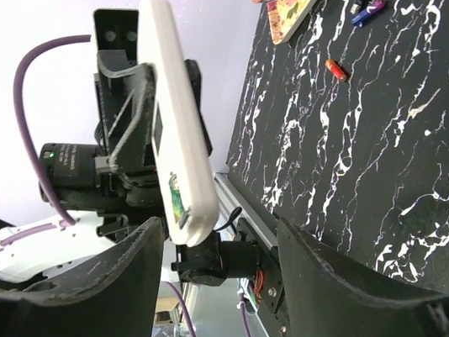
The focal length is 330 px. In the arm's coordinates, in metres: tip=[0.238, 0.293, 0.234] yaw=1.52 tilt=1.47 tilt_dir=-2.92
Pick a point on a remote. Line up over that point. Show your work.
Remote: pixel (174, 121)
Going straight down, the gripper lands at: (222, 226)
Error right in the picture ≈ 0.012 m (measured parallel to the ground, though from here the point appears left of the landing spot)
Error up in the picture ≈ 0.043 m
Picture right, in the arm's axes = (cos(yaw), sin(yaw)) = (cos(1.52), sin(1.52)) = (0.051, 0.999)
Picture up, in the arm's axes = (-sin(yaw), cos(yaw)) = (-0.999, 0.051)
Move = error right × picture right + error up × picture up = 0.012 × (0.051, 0.999) + 0.043 × (-0.999, 0.051) = (-0.042, 0.014) m
New position = tip + move = (0.238, 0.293) + (-0.042, 0.014) = (0.196, 0.307) m
Distance to move = √((-0.042)² + 0.014²) = 0.044 m
Lined up before moving (within 0.02 m)? 0.044 ≥ 0.02, so no
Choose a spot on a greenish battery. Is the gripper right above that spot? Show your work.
Greenish battery: pixel (176, 200)
Going straight down, the gripper lands at: (222, 226)
Error right in the picture ≈ -0.006 m
Error up in the picture ≈ 0.012 m
Picture right, in the arm's axes = (cos(yaw), sin(yaw)) = (cos(1.52), sin(1.52)) = (0.051, 0.999)
Picture up, in the arm's axes = (-sin(yaw), cos(yaw)) = (-0.999, 0.051)
Move = error right × picture right + error up × picture up = -0.006 × (0.051, 0.999) + 0.012 × (-0.999, 0.051) = (-0.012, -0.005) m
New position = tip + move = (0.238, 0.293) + (-0.012, -0.005) = (0.226, 0.288) m
Distance to move = √((-0.012)² + (-0.005)²) = 0.013 m
Lined up (within 0.02 m)? 0.013 < 0.02, so yes
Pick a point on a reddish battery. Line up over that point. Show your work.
Reddish battery: pixel (336, 70)
Going straight down, the gripper lands at: (222, 226)
Error right in the picture ≈ -0.117 m (measured parallel to the ground, though from here the point appears right of the landing spot)
Error up in the picture ≈ 0.251 m
Picture right, in the arm's axes = (cos(yaw), sin(yaw)) = (cos(1.52), sin(1.52)) = (0.051, 0.999)
Picture up, in the arm's axes = (-sin(yaw), cos(yaw)) = (-0.999, 0.051)
Move = error right × picture right + error up × picture up = -0.117 × (0.051, 0.999) + 0.251 × (-0.999, 0.051) = (-0.257, -0.104) m
New position = tip + move = (0.238, 0.293) + (-0.257, -0.104) = (-0.019, 0.189) m
Distance to move = √((-0.257)² + (-0.104)²) = 0.277 m
Lined up before moving (within 0.02 m)? 0.277 ≥ 0.02, so no
